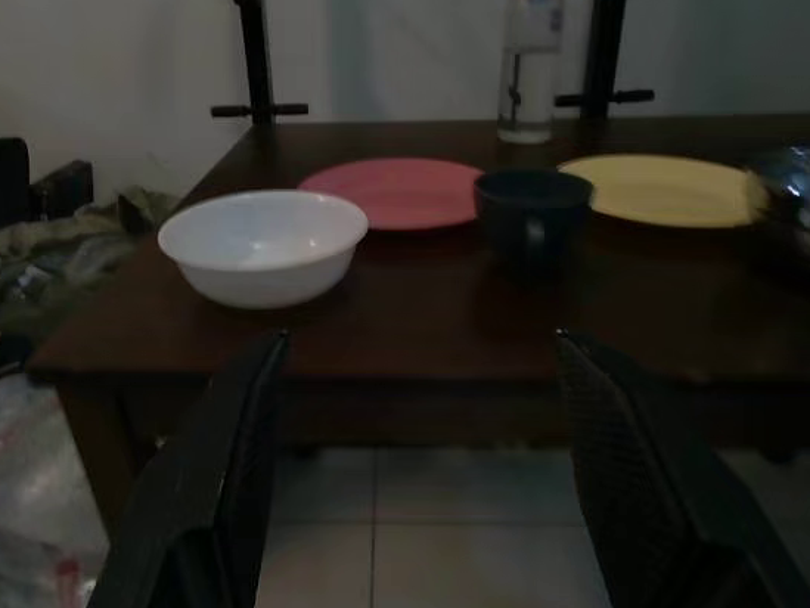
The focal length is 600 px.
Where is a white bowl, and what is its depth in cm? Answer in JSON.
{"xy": [269, 248], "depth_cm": 47.9}
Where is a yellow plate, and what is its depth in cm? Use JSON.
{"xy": [672, 191], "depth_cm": 59.3}
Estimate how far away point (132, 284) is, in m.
0.459
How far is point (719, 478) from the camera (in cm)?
7.1
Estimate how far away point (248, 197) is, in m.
0.497
